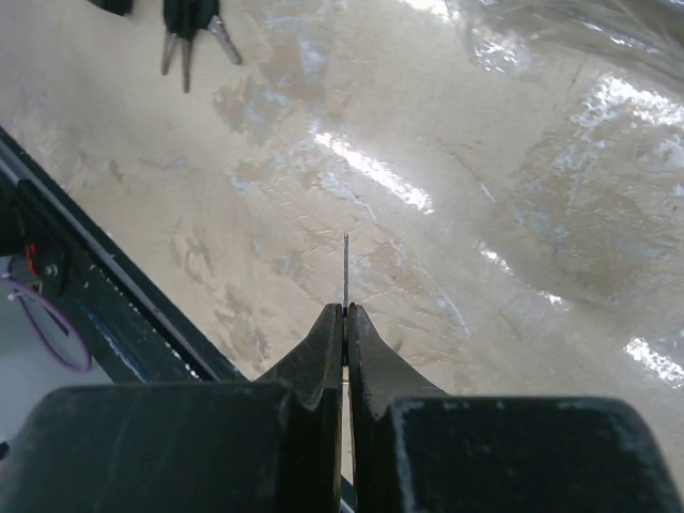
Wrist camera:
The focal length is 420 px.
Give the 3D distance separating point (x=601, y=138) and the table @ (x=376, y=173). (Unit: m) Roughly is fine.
0.11m.

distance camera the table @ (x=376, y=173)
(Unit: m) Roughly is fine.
0.24m.

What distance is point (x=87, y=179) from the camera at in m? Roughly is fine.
0.41m.

